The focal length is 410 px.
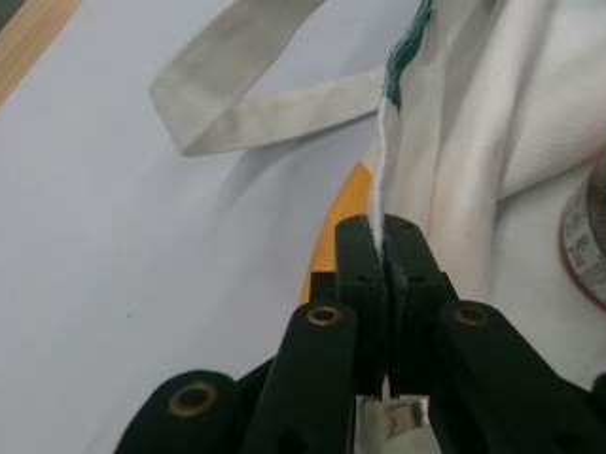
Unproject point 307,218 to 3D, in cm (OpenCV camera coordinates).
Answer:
(0.3, -0.4, 19.5)

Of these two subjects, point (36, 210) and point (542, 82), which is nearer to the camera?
point (542, 82)

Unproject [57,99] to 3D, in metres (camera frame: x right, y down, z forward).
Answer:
(-0.159, -0.084, 0.279)

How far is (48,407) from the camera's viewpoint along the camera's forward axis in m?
0.209

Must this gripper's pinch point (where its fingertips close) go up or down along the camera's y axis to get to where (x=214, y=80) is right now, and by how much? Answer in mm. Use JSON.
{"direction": "up", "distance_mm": 60}

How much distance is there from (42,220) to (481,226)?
0.241m

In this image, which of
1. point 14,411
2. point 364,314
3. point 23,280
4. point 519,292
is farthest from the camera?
point 23,280

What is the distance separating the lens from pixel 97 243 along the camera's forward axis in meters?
0.231

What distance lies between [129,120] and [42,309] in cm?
11.6

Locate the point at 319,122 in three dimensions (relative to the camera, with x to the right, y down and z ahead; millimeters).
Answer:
(8, -52, 202)

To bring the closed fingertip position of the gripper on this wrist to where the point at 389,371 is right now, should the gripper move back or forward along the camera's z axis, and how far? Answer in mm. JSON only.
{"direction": "back", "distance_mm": 30}

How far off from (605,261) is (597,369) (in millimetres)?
46

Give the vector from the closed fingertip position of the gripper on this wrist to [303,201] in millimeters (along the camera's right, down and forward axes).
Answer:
(-17, -20, 86)

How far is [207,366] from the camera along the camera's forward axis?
189 millimetres

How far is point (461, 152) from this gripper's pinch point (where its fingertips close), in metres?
0.062

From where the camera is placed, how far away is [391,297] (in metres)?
0.085

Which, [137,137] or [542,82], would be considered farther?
[137,137]

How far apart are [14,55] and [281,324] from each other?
0.334 meters

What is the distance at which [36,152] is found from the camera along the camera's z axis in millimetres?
269

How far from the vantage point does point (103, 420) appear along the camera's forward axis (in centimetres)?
19.7

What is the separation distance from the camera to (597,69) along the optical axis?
5.81 inches

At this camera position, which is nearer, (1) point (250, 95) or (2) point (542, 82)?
(2) point (542, 82)

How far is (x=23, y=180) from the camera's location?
265 mm

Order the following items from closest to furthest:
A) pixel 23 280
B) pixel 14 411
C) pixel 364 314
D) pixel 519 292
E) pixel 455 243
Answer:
pixel 364 314, pixel 455 243, pixel 519 292, pixel 14 411, pixel 23 280

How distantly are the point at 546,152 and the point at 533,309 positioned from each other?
6.0 cm

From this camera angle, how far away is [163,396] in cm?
5.7

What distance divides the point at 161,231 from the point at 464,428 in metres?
0.187
